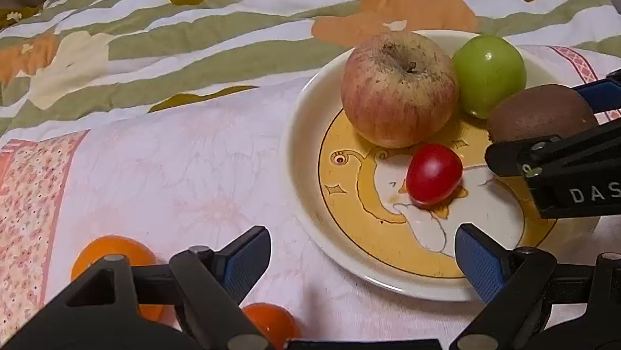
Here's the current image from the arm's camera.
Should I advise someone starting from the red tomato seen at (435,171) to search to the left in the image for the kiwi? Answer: no
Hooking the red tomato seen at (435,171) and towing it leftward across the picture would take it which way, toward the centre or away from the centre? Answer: toward the centre
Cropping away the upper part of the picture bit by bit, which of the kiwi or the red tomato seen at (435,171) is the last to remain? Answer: the red tomato
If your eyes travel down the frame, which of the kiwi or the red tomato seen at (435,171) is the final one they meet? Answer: the red tomato
